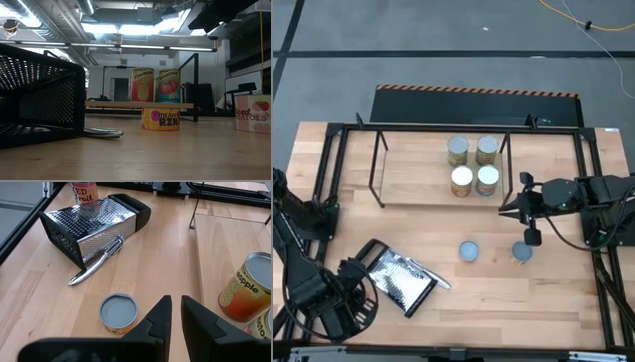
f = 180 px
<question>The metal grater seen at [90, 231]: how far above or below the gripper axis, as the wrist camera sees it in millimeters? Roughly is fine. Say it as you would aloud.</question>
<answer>up: nineteen millimetres</answer>
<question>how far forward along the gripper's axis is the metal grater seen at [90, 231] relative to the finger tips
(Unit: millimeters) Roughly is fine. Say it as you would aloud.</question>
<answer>two hundred fifty-eight millimetres</answer>
